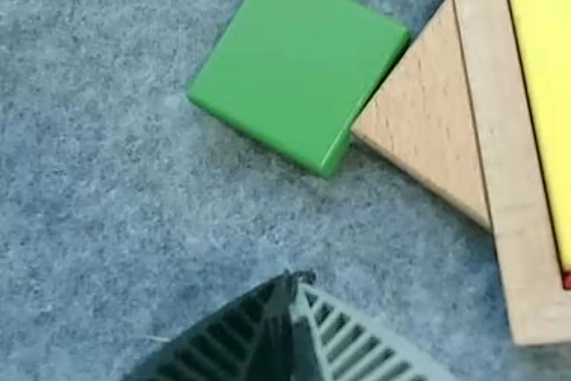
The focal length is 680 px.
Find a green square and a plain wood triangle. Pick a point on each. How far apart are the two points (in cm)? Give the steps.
Green square: pixel (298, 68), depth ~ 14.5 cm
Plain wood triangle: pixel (429, 126), depth ~ 13.7 cm
Gap in the image plane ~ 3.0 cm
Depth gap = 14.5 - 13.7 = 0.8 cm
Total distance = sqrt(gap in the image plane**2 + depth gap**2) = sqrt(3.0**2 + 0.8**2) = 3.1 cm
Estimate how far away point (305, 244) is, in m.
0.150
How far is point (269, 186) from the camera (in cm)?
15.4
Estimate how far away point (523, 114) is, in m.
0.132
